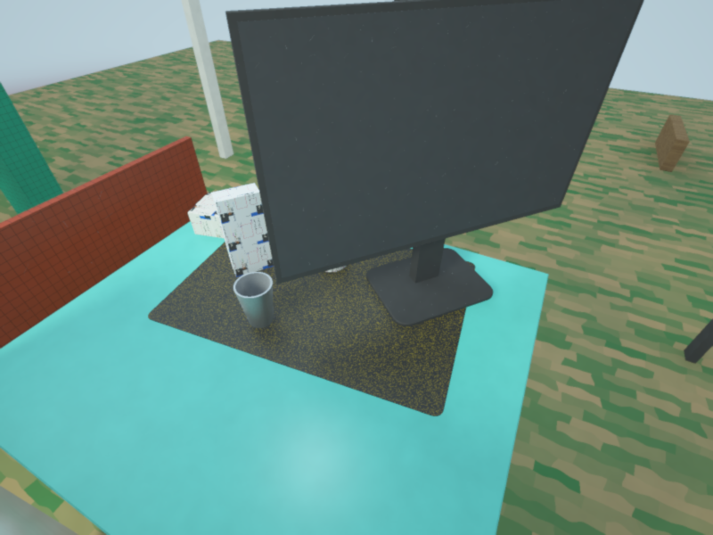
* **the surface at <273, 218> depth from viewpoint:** 0.54 meters
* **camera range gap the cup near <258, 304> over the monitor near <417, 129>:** 0.11 meters
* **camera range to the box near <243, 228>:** 0.74 meters
